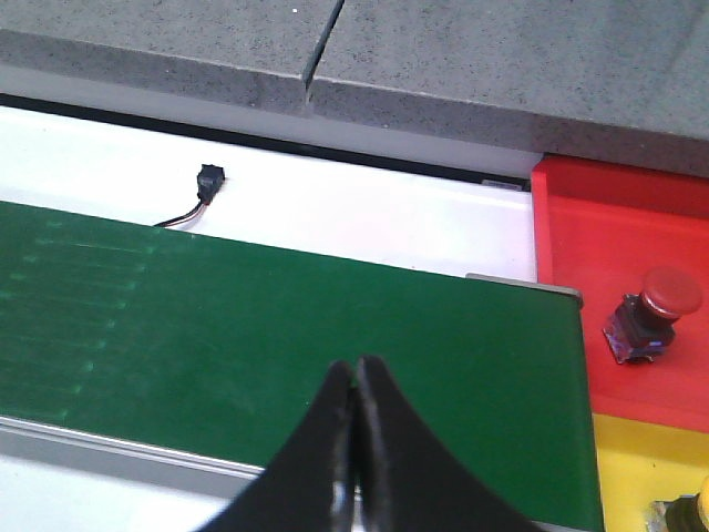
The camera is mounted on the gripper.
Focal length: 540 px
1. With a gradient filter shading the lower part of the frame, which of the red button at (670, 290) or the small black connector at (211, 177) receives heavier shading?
the red button
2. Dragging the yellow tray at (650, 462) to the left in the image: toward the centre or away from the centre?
toward the centre
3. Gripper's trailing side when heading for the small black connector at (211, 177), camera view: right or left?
right
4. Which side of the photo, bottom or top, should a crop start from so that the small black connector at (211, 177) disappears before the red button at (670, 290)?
top
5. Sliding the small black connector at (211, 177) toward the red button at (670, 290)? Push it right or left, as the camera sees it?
right
